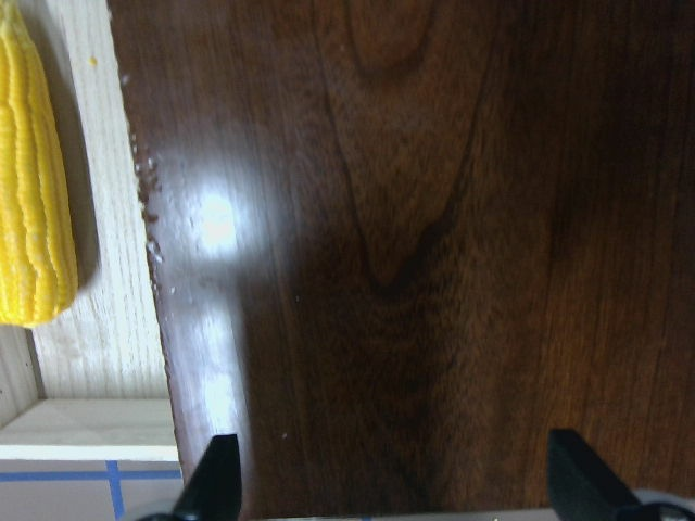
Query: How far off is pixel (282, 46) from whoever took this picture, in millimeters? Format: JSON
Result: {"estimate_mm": 202}
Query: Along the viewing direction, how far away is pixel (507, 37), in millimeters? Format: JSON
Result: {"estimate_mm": 202}
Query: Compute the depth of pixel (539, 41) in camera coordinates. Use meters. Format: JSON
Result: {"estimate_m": 0.202}
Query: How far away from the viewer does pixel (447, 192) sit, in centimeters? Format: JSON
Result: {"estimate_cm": 21.7}
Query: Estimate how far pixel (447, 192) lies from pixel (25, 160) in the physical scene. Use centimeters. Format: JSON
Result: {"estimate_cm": 21.9}
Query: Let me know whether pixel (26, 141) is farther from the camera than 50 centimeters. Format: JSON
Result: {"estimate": false}
